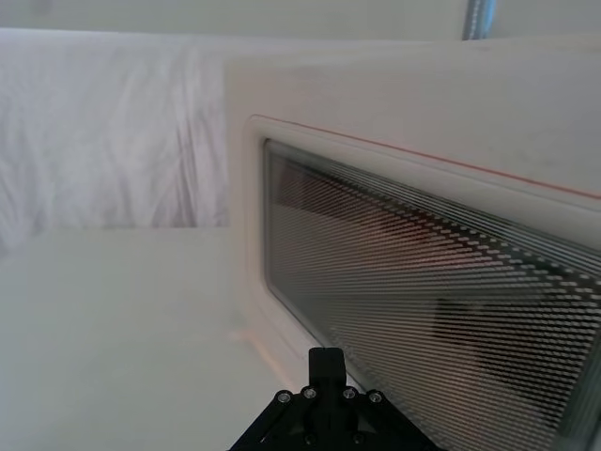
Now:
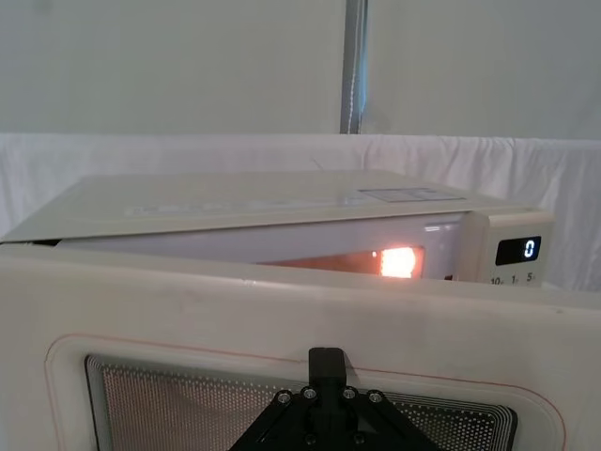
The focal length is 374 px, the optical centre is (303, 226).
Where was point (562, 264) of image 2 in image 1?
out of view
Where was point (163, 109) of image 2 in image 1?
[294, 28]
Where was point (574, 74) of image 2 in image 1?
out of view
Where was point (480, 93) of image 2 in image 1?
out of view
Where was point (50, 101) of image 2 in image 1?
[202, 21]
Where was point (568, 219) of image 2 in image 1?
out of view
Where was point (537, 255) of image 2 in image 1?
out of view
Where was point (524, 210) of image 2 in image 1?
out of view
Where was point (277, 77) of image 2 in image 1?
out of view
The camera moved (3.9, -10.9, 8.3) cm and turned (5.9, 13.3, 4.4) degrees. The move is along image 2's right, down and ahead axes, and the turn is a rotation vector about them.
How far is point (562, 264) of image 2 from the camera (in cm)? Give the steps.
In image 1: out of view, so can't triangulate
Depth by eye ≈ 91.3 cm
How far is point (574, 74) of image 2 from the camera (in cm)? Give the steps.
In image 1: out of view, so can't triangulate
Depth by eye ≈ 106.7 cm
